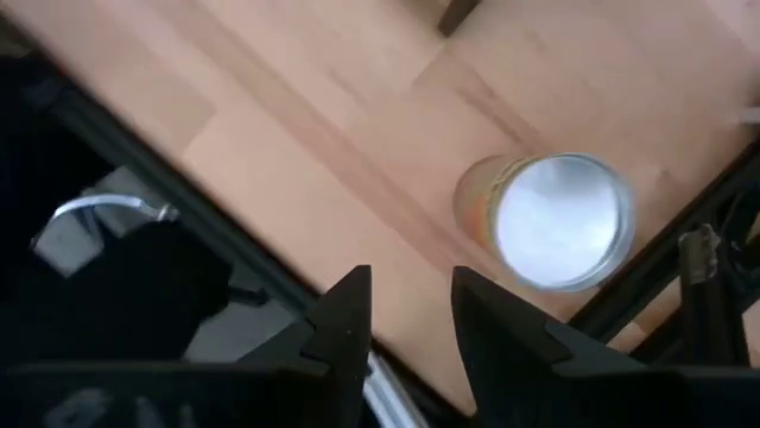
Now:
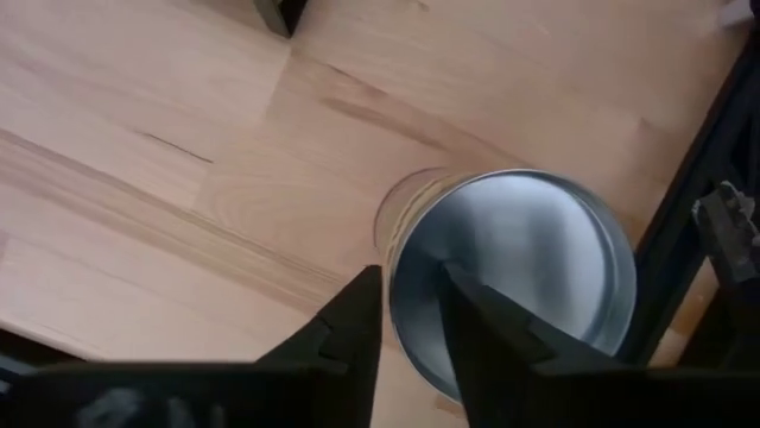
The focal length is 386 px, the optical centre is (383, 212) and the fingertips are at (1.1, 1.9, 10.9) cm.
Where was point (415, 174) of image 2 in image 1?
[498, 156]
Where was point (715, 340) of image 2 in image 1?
[663, 339]
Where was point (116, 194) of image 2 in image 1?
[297, 106]
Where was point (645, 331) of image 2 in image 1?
[618, 314]
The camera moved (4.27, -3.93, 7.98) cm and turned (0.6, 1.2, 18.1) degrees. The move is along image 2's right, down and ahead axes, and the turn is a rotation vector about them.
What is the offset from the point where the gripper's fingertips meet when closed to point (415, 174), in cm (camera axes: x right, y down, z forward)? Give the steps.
Same point in image 1: (498, 156)
Lens distortion: small
Without the rotation = (498, 156) rotated by (-0.6, -1.2, -18.1) degrees = (467, 129)
Parallax in x = 467 − 415 = 52 px
Pixels from centre = 467 − 383 = 84 px
Depth = (focal length × move right − pixels from centre × move ahead) ÷ parallax = (386 × 4.27 − 84 × 7.98) ÷ 52 = (1648.22 − 670.32) ÷ 52 = 977.9 ÷ 52 = 18.8 cm
Right of the camera = (x − centre x) × depth ÷ focal length = (415 − 383) × 18.8 ÷ 386 = 1.6 cm
Down from the camera = (y − centre y) × depth ÷ focal length = (174 − 212) × 18.8 ÷ 386 = -1.9 cm
From the fingertips = (right, down, depth) − fingertips = (1.6, -1.9, 18.8) − (1.1, 1.9, 10.9) = (0.5, -3.8, 7.9) cm
Between the fingers? no
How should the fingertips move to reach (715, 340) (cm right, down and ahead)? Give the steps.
Same point in image 1: (663, 339)
Lens distortion: small
Without the rotation = (663, 339) rotated by (-0.6, -1.2, -18.1) degrees = (677, 250)
Parallax in y = 250 − 340 = -90 px
Pixels from centre = 250 − 212 = 38 px
Depth = (focal length × move down − pixels from centre × move ahead) ÷ parallax = (386 × (-3.93) − 38 × 7.98) ÷ (-90) = (-1516.98 − 303.24) ÷ (-90) = -1820.22 ÷ (-90) = 20.2 cm
Right of the camera ≈ 17.6 cm
Down from the camera ≈ 6.8 cm
From the fingertips = (right, down, depth) − fingertips = (17.6, 6.8, 20.2) − (1.1, 1.9, 10.9) = (16.5, 4.9, 9.3) cm
Between the fingers? no
